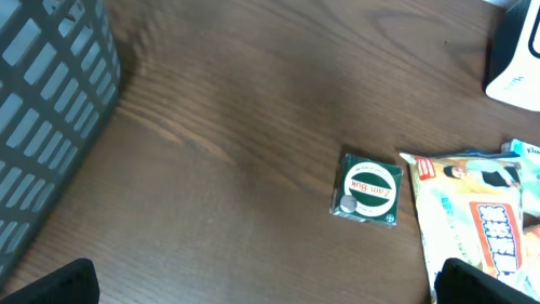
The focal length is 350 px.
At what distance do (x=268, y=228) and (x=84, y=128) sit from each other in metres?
0.200

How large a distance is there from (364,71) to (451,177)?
16.0 cm

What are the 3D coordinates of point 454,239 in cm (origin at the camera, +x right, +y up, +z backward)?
(17.4, -8.3, -33.3)

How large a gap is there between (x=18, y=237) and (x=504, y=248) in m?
0.422

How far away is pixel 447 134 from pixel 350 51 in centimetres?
15.3

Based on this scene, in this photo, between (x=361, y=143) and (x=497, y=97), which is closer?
(x=361, y=143)

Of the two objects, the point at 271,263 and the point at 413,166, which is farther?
the point at 413,166

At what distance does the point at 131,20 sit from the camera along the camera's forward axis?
1.337 feet

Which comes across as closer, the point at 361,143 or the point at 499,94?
the point at 361,143

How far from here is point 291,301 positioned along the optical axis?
13.47 inches

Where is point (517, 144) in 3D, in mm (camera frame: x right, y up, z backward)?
(279, 8, -396)

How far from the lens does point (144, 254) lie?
13.24 inches

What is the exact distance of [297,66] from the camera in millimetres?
419

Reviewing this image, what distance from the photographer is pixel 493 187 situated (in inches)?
13.50

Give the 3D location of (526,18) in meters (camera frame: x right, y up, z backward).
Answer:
(0.284, 0.147, -0.391)

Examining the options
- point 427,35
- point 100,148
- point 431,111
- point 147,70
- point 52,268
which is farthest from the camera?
point 427,35

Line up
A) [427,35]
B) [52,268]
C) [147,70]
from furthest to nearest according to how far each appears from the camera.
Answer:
[427,35], [147,70], [52,268]

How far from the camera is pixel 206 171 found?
367 mm

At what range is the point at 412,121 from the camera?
41.8 cm

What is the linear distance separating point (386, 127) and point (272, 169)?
0.474 feet

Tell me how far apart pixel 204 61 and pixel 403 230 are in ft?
0.953

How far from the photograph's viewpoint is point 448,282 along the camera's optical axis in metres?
0.085

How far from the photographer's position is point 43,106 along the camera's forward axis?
23.8cm
